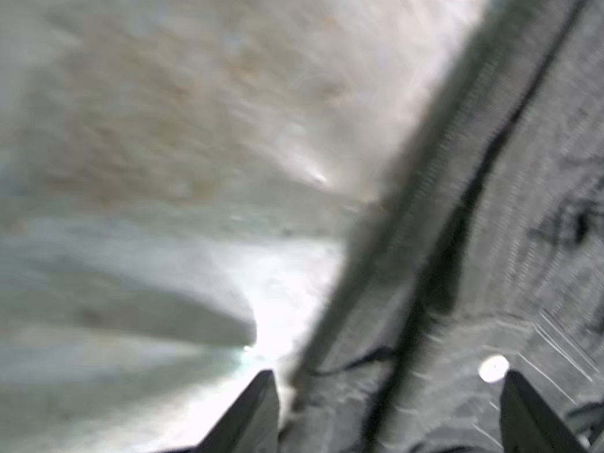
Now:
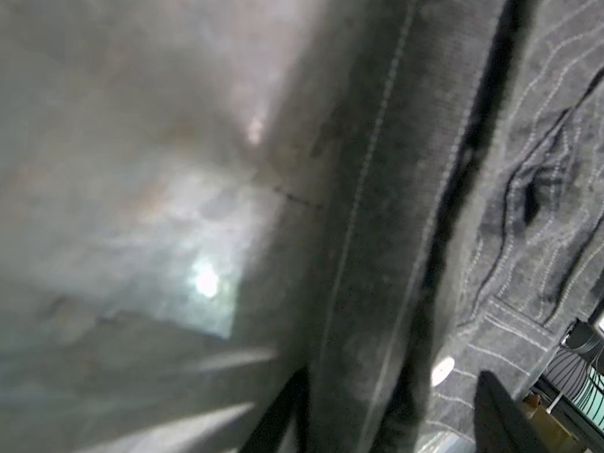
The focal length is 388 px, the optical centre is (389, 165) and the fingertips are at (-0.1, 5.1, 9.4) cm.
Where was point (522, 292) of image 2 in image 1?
[571, 313]
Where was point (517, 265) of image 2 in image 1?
[569, 287]
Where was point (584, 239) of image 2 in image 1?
out of view
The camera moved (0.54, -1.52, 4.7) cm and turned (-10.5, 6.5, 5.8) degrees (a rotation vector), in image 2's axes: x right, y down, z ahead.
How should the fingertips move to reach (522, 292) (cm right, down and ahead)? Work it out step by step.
Match in image 1: (571, 313)
Lens distortion: small, but non-square pixels can throw off triangulation
Depth by eye: about 13.9 cm
Right of the camera: about 4.8 cm
Down from the camera: about 4.2 cm
Offset = (right, down, depth) - fingertips = (4.8, 4.2, 13.9) - (-0.1, 5.1, 9.4) = (4.9, -0.9, 4.5) cm
Between the fingers? no
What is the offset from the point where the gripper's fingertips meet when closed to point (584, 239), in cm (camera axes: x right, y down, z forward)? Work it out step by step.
Match in image 1: out of view, so can't triangulate
Depth by eye: about 15.1 cm
Right of the camera: about 7.6 cm
Down from the camera: about 2.7 cm
Offset = (right, down, depth) - fingertips = (7.6, 2.7, 15.1) - (-0.1, 5.1, 9.4) = (7.7, -2.4, 5.7) cm
Between the fingers? no
